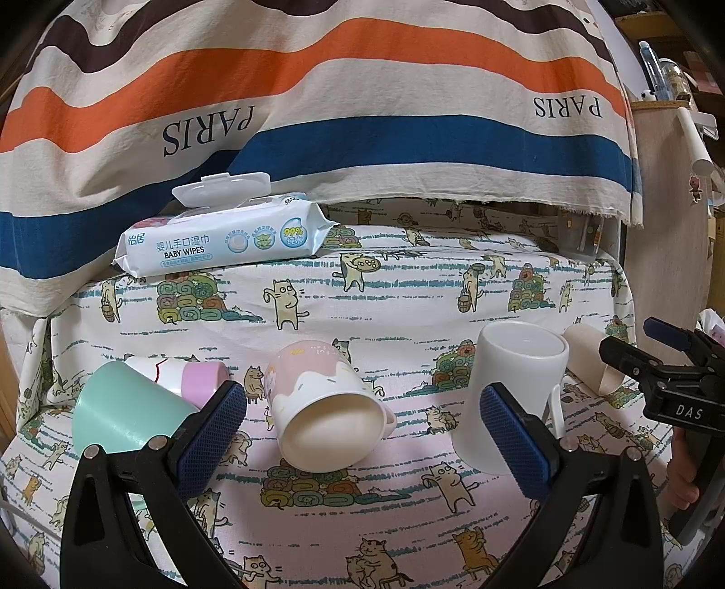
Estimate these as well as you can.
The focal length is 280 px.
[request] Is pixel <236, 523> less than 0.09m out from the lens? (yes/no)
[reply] no
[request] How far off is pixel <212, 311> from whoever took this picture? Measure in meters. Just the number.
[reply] 0.243
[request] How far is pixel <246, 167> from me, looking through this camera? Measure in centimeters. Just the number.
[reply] 27.7
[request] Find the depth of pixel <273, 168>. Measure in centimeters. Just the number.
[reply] 28.1
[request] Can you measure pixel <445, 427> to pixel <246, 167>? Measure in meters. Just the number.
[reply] 0.354
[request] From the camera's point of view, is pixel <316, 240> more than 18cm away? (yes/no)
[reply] yes
